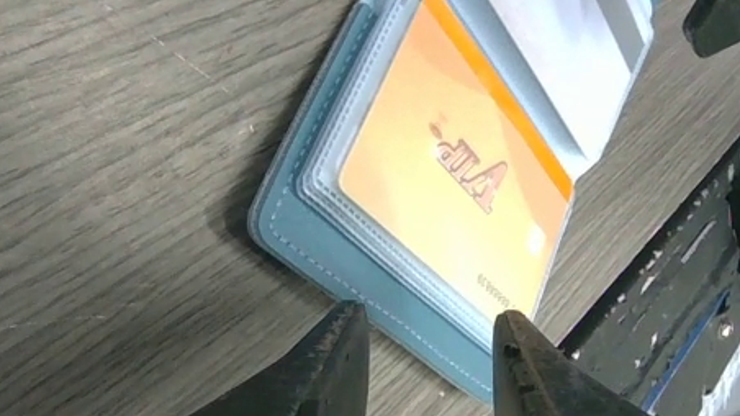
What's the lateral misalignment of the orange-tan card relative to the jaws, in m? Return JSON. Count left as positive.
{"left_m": -0.007}

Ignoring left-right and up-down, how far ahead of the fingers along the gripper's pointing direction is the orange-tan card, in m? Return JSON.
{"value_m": 0.038}

